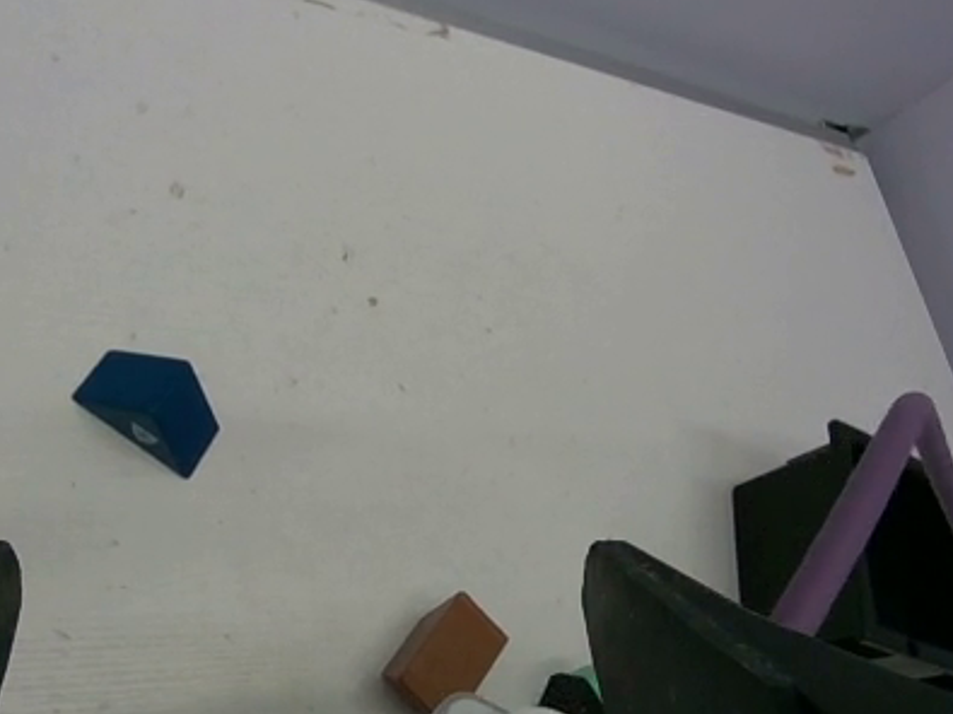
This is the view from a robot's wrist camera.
Looking through the camera, which side of the blue block at (148, 396) does the brown-orange block at (449, 654) sit on, left or right?
Answer:
Right
Sweeping the brown-orange block at (449, 654) away from the blue block at (148, 396) means moving it which way in the image, left or right?
Answer:
Right
